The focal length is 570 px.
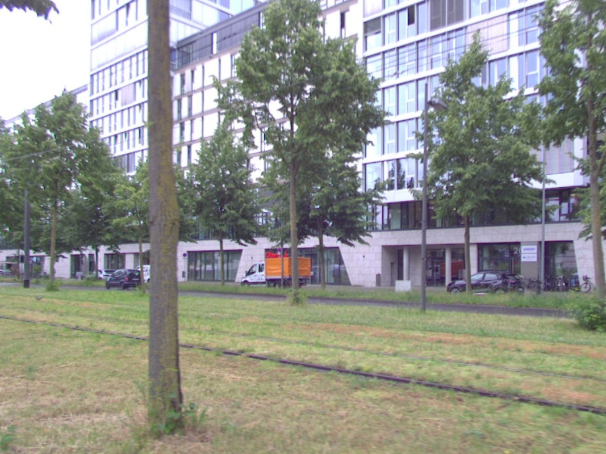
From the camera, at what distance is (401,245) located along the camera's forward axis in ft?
157

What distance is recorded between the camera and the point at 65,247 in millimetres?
62402

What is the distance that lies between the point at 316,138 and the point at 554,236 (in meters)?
25.7

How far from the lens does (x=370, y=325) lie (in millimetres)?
12534

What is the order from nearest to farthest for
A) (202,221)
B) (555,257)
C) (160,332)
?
(160,332) → (555,257) → (202,221)

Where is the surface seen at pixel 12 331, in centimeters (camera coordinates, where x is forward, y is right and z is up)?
(1231, -607, -215)

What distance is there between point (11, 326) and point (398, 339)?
9086 millimetres

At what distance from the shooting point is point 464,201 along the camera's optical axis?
2451 cm

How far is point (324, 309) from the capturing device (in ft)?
55.0

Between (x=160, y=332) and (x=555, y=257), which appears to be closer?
(x=160, y=332)

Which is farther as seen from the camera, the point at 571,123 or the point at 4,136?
the point at 4,136

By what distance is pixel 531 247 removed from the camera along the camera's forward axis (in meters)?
37.8

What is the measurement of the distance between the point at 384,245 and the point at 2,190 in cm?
2833

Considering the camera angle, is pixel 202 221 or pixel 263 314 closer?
pixel 263 314

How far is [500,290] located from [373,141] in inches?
468

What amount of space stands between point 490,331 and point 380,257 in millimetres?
36639

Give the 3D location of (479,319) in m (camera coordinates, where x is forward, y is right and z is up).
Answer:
(13.69, 4.38, -2.22)

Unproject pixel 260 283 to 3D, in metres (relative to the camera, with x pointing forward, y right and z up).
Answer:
(39.89, -2.90, -3.87)

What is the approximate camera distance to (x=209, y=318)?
45.8ft

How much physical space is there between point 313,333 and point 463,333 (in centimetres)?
291

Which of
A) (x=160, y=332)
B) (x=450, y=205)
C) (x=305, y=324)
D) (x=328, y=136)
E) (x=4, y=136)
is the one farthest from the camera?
(x=4, y=136)

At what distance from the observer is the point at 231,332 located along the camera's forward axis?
11.1 meters

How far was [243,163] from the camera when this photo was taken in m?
40.9
